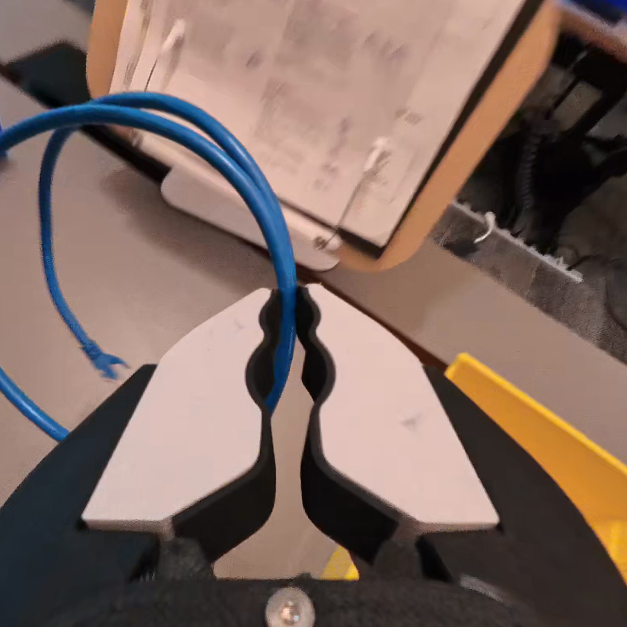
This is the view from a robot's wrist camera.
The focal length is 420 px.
[request] Estimate the camera's range to point column 85, row 401. Report lengths in inches.
[reply] 14
[request] Can you estimate how far point column 539, row 162 is from point column 517, row 405 in inches?
[reply] 74
[request] From the camera's point of view, is point column 539, row 162 or point column 517, row 405 farther away?
[reply] point column 539, row 162
[request] Where along the depth axis is point column 68, row 402, counting from the camera in inches?
[reply] 14
[request] Give the depth of point column 154, row 349 relative to the camera. Report lengths in inches.
[reply] 15
[request] Is point column 168, row 142 more than 10 inches from where the picture was taken?
[reply] yep
[request] depth of point column 607, row 505
Report lengths in inches.
[reply] 15
